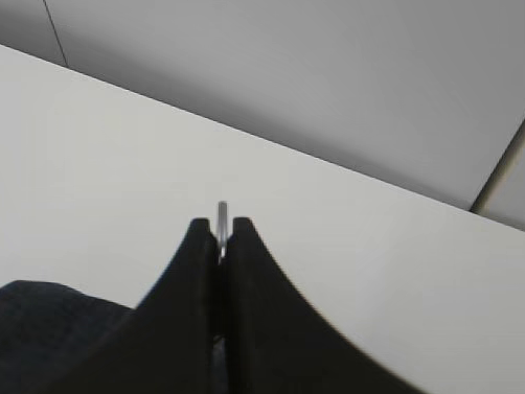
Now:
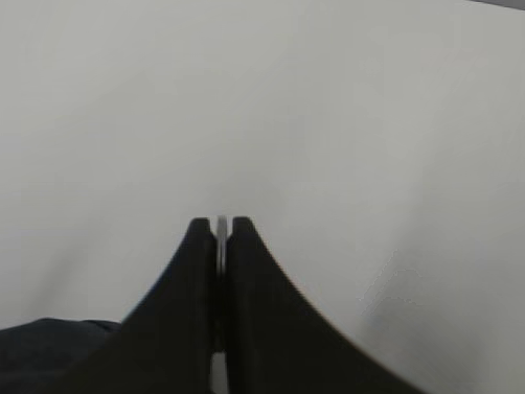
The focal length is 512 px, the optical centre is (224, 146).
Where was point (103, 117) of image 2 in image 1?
[102, 240]
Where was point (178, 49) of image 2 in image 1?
[178, 187]
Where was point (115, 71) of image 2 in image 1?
[117, 199]
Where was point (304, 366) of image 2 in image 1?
on the gripper
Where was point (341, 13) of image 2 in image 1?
[319, 177]
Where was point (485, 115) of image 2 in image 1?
[436, 276]
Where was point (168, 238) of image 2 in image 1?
hidden
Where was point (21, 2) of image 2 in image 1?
[29, 126]
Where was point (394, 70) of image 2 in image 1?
[363, 230]
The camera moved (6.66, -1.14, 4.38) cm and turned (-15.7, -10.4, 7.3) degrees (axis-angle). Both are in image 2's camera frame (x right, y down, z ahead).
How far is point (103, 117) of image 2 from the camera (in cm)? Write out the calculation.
In image 1: (102, 240)
Lens distortion: small
With the camera's turn undone = (102, 240) rotated by (15.7, 10.4, -7.3) degrees = (202, 106)
Shift in x = 202 - 103 = 99 px
Pixels from centre = 202 - 224 = -22 px
Depth = (focal length · move right - pixels from centre · move ahead) / shift = (512 · 6.66 - (-22) · 4.38) / 99 = (3409.92 - (-96.36)) / 99 = 3506.28 / 99 = 35.4 cm
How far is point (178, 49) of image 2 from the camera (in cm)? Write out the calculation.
In image 1: (178, 187)
Lens distortion: small
With the camera's turn undone = (178, 187) rotated by (15.7, 10.4, -7.3) degrees = (268, 45)
Shift in x = 268 - 178 = 90 px
Pixels from centre = 268 - 224 = 44 px
Depth = (focal length · move right - pixels from centre · move ahead) / shift = (512 · 6.66 - 44 · 4.38) / 90 = (3409.92 - 192.72) / 90 = 3217.2 / 90 = 35.7 cm
